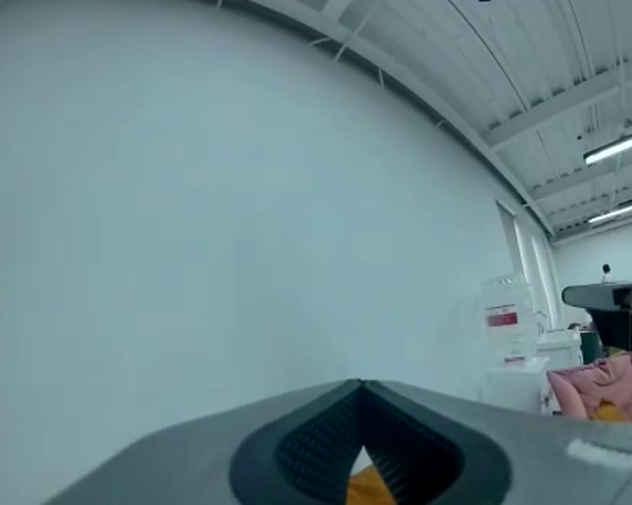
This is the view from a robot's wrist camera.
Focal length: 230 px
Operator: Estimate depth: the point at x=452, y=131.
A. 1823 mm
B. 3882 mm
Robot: A. 1823 mm
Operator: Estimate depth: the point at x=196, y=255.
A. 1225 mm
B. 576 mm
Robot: B. 576 mm
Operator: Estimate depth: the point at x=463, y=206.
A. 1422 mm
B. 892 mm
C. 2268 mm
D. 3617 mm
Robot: A. 1422 mm
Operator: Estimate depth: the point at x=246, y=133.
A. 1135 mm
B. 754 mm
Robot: B. 754 mm
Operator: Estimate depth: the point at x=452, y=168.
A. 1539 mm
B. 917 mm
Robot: A. 1539 mm
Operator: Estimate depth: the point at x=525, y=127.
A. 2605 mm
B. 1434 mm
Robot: B. 1434 mm
